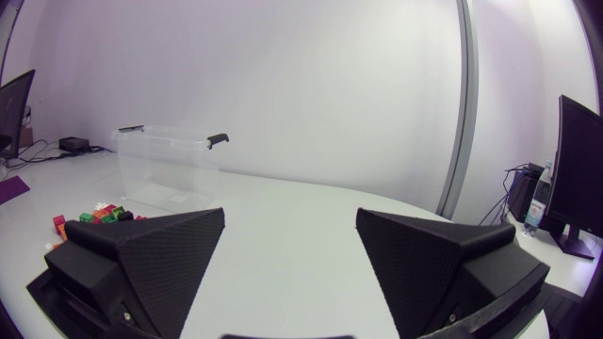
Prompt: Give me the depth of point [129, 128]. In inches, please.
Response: 17.7 in

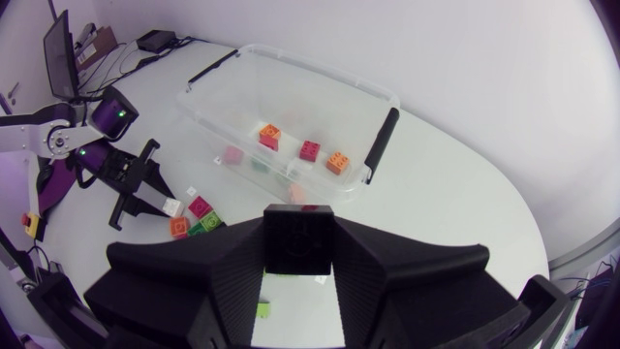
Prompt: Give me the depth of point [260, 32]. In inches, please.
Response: 23.4 in

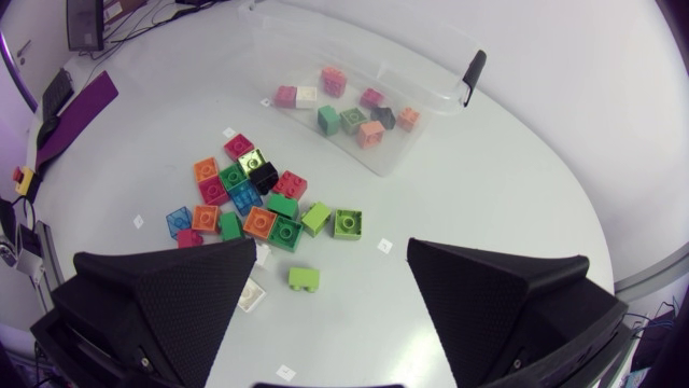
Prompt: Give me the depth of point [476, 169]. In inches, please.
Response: 14.4 in

